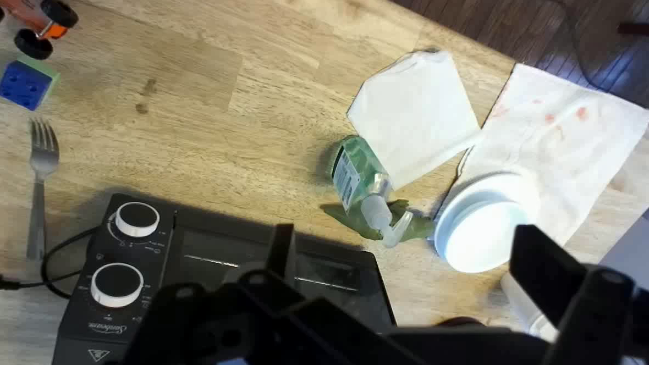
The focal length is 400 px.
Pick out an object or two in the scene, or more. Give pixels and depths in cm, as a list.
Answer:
- orange toy car (28, 14): 37.4 cm
- fork (38, 203): 48.6 cm
- blue-and-green block (26, 84): 38.5 cm

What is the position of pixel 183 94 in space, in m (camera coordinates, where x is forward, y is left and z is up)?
(0.452, 0.156, 0.098)

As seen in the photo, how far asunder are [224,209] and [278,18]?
0.248 meters

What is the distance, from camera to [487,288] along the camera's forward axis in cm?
72.9

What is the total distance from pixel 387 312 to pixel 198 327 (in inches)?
18.38

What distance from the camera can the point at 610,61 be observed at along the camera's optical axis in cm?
152.9

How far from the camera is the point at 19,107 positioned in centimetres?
42.8

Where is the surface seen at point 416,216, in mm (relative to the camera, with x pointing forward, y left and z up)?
(602, -137, -52)

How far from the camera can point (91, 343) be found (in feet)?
1.113

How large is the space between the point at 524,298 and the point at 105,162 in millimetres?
665

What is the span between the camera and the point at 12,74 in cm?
38.0

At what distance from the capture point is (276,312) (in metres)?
0.096

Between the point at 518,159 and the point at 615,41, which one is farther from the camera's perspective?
the point at 615,41

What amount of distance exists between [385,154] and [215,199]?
0.765ft

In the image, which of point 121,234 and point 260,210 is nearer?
point 121,234

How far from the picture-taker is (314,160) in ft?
1.729

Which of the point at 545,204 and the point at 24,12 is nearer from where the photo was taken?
the point at 24,12

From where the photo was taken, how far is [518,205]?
0.602m
